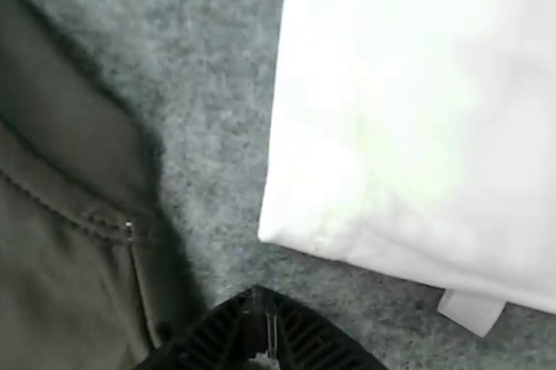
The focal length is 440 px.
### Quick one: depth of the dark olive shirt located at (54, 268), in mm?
101 mm

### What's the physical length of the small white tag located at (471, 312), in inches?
0.6 in

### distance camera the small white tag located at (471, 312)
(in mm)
114 mm

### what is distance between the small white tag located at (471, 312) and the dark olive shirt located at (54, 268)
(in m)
0.103 m

